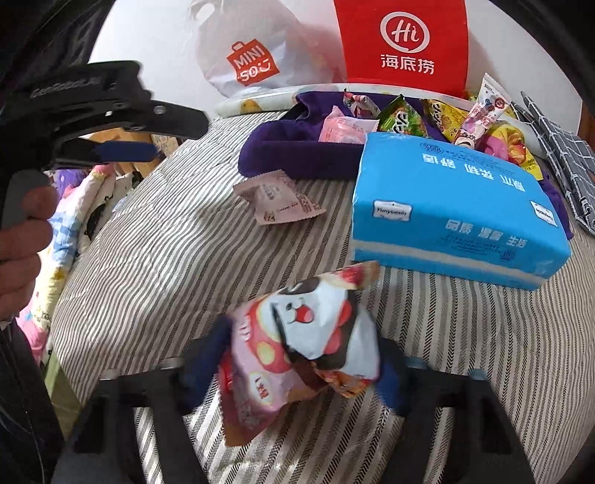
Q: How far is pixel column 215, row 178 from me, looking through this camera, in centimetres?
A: Estimated at 24.9 cm.
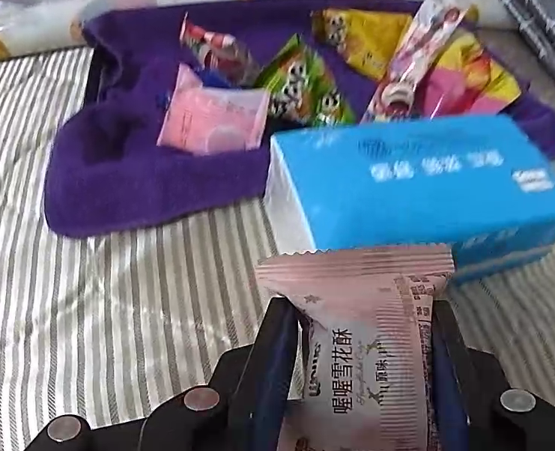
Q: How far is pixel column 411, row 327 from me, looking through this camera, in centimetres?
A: Estimated at 10.7 cm.
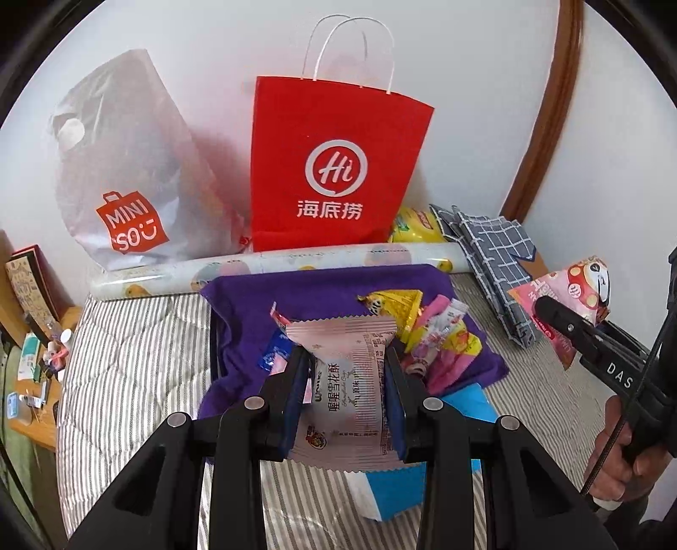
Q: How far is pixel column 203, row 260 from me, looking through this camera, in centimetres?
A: Estimated at 30.6 cm.
